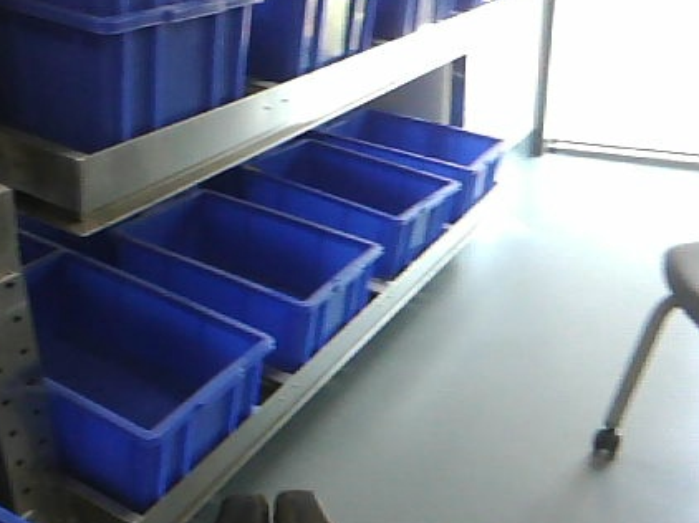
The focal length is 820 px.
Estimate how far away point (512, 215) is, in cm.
296.7
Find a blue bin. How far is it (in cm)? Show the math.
Pixel: (285, 275)
Opposite edges: (119, 237), (353, 315)
Size in pixels = sqrt((353 - 119)**2 + (315 - 237)**2) = 247 px
Real size ~ 51.7 cm
Depth = focal length * real size / size in pixels = 820 * 51.7 / 247 = 171.6 cm
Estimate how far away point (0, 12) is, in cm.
94.8
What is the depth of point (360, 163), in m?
2.26
